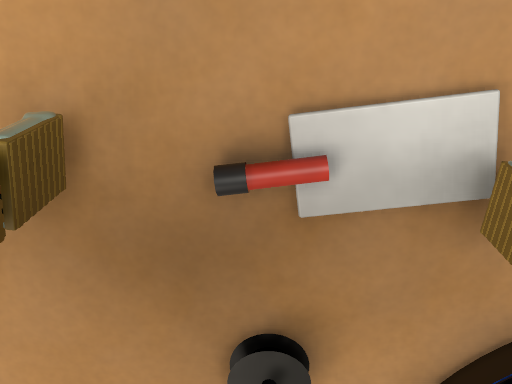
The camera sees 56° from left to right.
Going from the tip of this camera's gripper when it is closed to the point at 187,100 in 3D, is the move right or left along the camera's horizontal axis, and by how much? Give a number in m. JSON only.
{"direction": "left", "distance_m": 0.039}

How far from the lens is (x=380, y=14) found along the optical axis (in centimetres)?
19.8

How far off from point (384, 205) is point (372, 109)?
0.046 meters

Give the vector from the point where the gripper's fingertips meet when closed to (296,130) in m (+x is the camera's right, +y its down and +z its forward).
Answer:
(0.009, -0.020, 0.012)

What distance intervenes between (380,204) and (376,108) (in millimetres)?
45

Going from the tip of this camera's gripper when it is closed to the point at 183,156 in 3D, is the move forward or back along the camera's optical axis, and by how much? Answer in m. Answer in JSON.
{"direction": "forward", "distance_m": 0.024}

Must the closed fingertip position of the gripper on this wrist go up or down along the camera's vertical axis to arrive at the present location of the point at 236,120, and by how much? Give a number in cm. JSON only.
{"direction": "up", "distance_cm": 2.5}

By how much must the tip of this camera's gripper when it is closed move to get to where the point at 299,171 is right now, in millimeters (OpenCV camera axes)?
(10, -2, 10)

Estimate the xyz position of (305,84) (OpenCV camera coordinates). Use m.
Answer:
(0.021, -0.047, 0.210)

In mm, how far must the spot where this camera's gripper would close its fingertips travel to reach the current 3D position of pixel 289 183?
15

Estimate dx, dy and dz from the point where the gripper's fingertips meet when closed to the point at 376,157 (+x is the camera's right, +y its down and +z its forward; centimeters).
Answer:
(4.5, -0.8, 1.6)

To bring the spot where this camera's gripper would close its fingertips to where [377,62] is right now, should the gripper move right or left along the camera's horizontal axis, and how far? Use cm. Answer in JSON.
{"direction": "right", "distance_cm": 4.3}

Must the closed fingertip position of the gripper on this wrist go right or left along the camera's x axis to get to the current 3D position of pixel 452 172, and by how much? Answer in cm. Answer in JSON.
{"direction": "right", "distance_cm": 7.9}

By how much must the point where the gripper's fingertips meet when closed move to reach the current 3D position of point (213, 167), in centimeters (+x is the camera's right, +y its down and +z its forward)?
(-2.9, -0.4, 2.6)

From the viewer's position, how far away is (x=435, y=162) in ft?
0.706

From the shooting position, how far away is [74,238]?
242 mm

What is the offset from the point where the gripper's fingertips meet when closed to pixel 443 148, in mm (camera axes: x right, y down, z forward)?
(74, -12, 13)

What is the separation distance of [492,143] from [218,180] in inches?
4.76

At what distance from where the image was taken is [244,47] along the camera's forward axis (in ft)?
0.672

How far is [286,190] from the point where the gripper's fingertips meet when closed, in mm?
30
